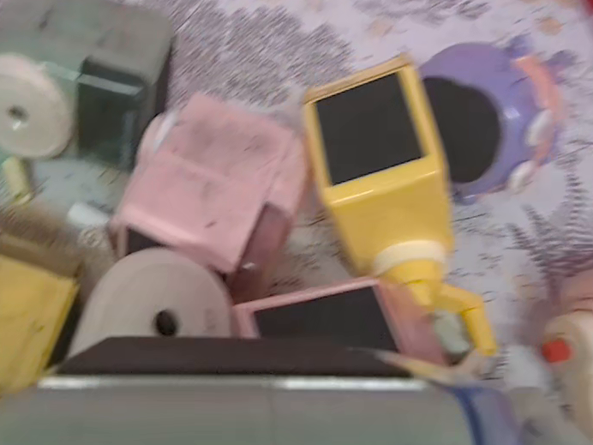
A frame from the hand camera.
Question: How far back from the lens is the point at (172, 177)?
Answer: 23.0cm

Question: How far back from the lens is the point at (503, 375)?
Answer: 29.4cm

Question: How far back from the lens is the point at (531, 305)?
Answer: 32.0cm

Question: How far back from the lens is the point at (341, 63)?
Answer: 38.5cm

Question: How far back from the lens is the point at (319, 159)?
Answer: 24.5cm

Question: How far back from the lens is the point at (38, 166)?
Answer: 27.9cm

